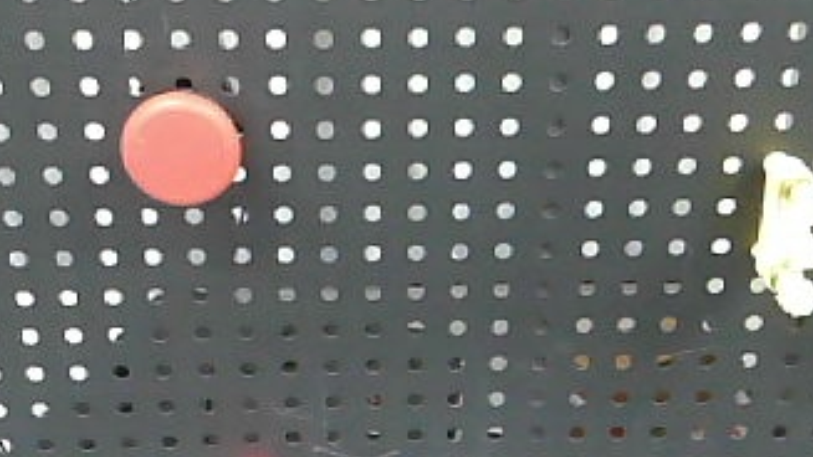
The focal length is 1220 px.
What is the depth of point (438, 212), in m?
0.436
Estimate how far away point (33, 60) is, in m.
0.408
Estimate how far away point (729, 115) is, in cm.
42.1
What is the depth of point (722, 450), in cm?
48.0
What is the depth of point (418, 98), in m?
0.416
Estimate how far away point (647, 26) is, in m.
0.406
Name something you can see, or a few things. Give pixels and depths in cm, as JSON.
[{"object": "black perforated pegboard panel", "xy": [175, 264], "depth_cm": 44.0}]
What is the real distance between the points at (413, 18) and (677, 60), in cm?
9.0
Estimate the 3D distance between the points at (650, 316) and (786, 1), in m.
0.121
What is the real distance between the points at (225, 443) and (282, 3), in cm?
17.1
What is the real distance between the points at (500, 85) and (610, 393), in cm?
12.9
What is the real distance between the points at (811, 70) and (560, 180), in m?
0.092
